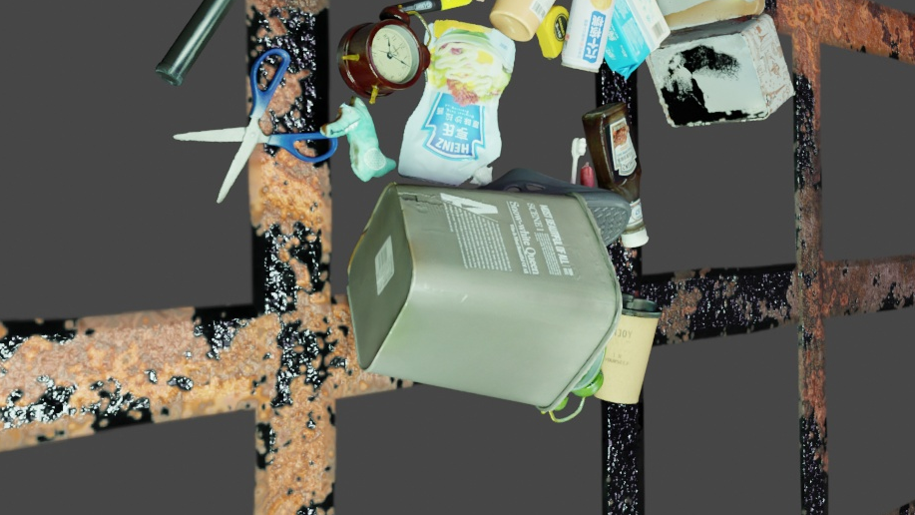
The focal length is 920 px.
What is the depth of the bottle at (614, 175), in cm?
124.7
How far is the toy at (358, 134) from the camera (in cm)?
97.3
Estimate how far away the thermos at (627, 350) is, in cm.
121.6
